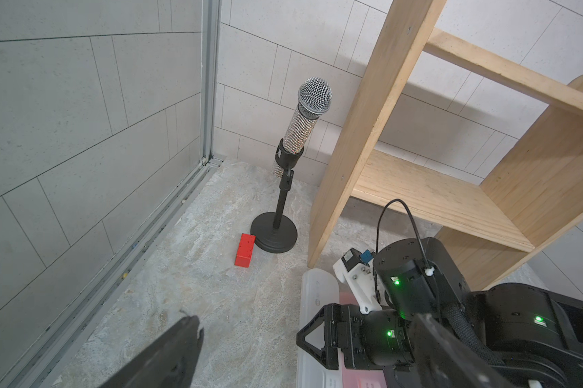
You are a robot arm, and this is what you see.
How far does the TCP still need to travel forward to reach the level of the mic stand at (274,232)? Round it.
36 cm
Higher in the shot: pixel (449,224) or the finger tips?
pixel (449,224)
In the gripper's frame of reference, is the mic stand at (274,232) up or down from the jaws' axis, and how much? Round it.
21 cm down
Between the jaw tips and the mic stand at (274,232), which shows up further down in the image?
the jaw tips
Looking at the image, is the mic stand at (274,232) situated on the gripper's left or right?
left
